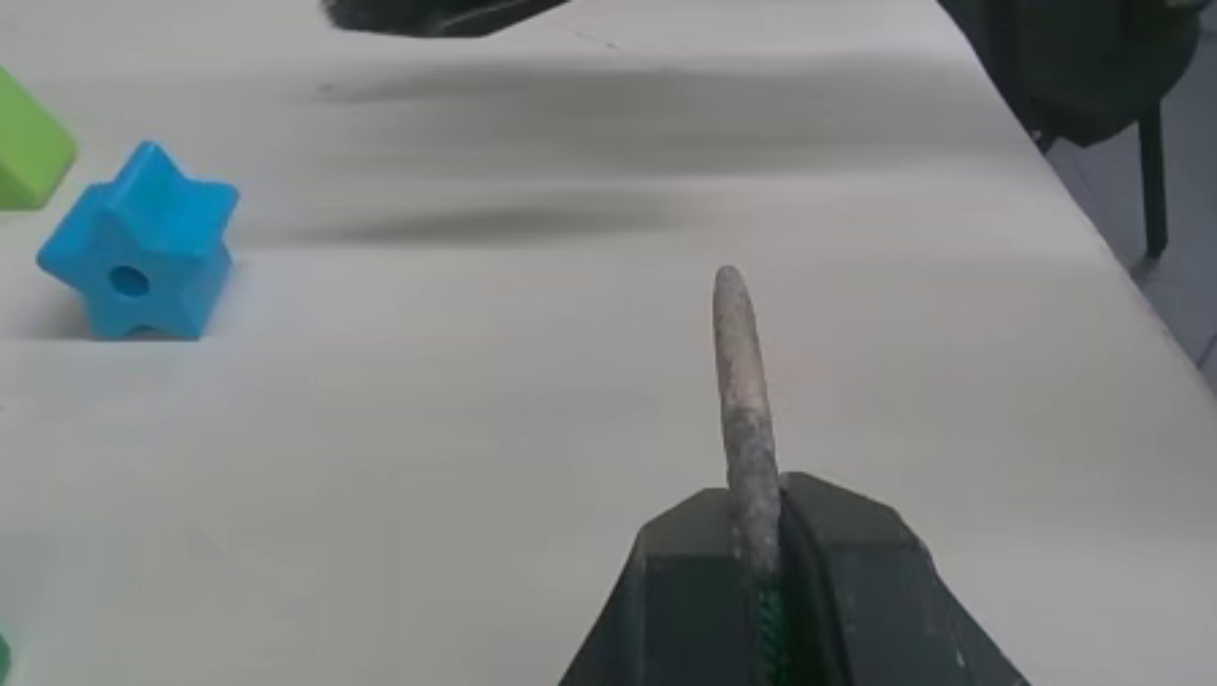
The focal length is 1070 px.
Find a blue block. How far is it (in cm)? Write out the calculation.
Pixel: (139, 248)
Edge pixels: (97, 335), (185, 176)
Size in pixels = sqrt((185 - 97)^2 + (335 - 176)^2) = 182 px
True size ≈ 3.8 cm
Distance = focal length * true size / size in pixels = 1070 * 3.8 / 182 = 22.3 cm
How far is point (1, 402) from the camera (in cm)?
20.6
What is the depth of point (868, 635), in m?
0.07
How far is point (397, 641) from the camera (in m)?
0.17
